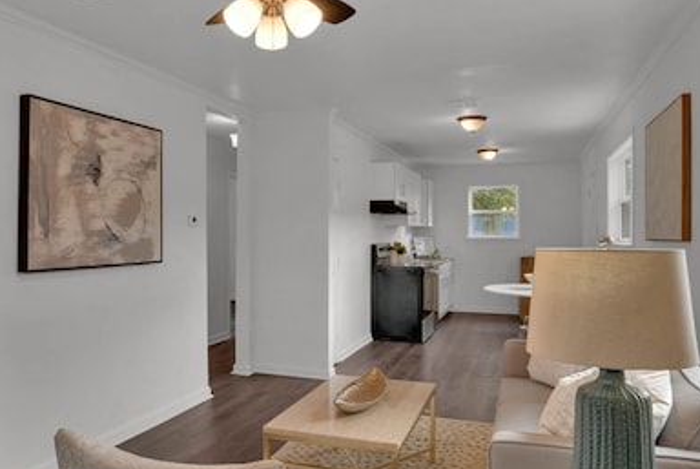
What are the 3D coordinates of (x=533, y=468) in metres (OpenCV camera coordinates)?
(0.59, 0.76, 2.07)

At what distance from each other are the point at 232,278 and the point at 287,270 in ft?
7.52

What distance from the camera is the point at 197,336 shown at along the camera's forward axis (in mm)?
4724

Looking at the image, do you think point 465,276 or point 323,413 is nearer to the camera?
point 323,413

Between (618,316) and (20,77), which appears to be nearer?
(618,316)

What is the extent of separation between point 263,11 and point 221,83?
2.45 m

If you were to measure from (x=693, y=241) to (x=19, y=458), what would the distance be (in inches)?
144

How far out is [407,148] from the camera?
27.8ft

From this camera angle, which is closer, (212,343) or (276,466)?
(276,466)

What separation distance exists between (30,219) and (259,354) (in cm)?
313

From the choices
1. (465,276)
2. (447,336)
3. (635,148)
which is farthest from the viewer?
(465,276)

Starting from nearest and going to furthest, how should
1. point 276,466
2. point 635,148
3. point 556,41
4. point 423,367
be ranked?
1. point 276,466
2. point 556,41
3. point 635,148
4. point 423,367

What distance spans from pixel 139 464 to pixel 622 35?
11.9 ft

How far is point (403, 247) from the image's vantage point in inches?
329

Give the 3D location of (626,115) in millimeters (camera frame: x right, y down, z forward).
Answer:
(2270, -987, 5419)

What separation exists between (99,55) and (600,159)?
5496mm

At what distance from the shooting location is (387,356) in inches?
259

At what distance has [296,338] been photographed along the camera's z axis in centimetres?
567

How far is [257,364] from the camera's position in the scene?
227 inches

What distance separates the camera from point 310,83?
467 centimetres

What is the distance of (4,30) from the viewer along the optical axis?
291 centimetres

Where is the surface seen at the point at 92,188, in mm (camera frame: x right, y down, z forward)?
(-1528, -270, 3432)

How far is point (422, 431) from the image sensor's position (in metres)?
4.09
